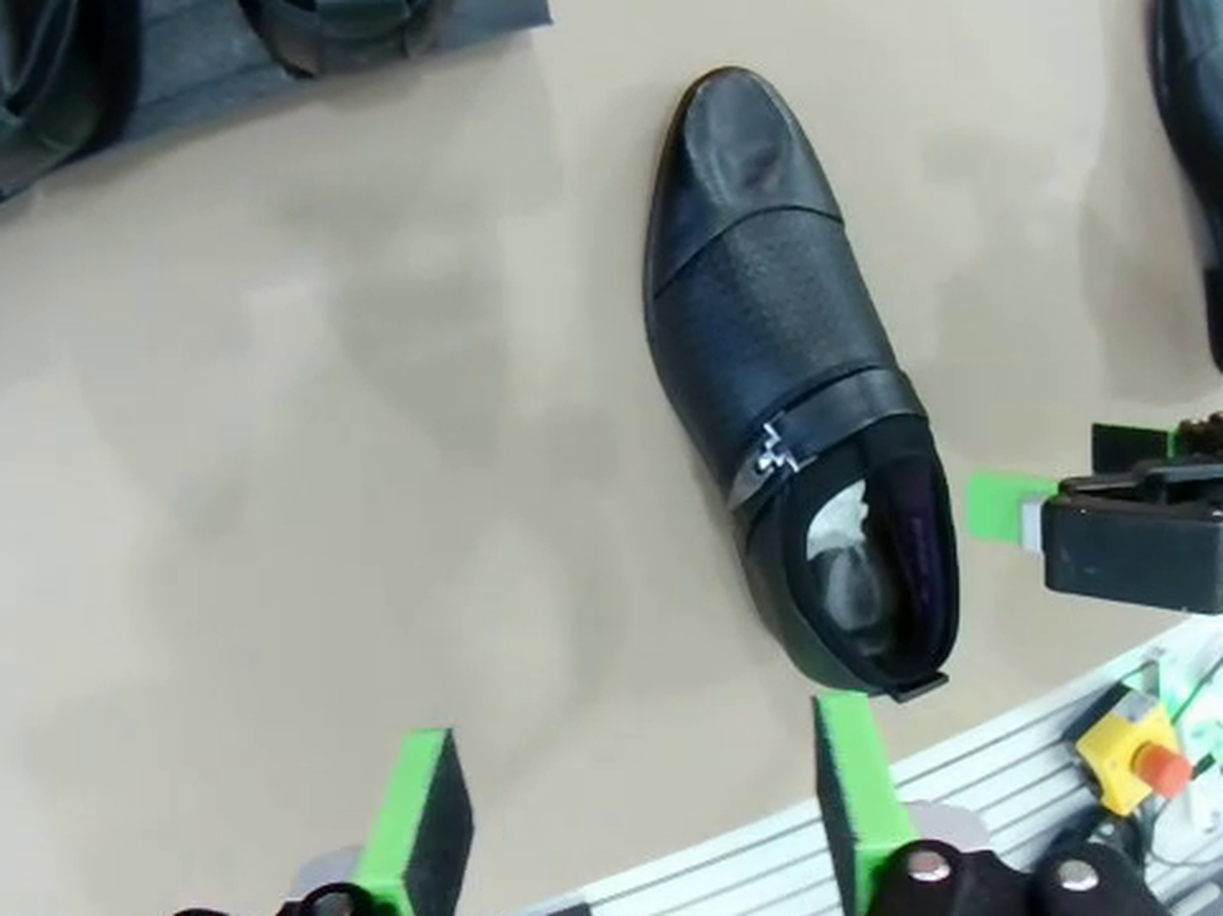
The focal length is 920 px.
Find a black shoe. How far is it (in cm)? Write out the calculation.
Location: (790, 394)
Edges: (675, 116), (916, 691)
Span in pixels = √((916 − 675)² + (691 − 116)²) = 623 px
Actual span ≈ 26.1 cm
Depth = focal length × actual span / span in pixels = 920 × 26.1 / 623 = 38.5 cm
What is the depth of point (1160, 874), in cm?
76.9
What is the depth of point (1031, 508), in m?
0.273
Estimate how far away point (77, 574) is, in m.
0.356
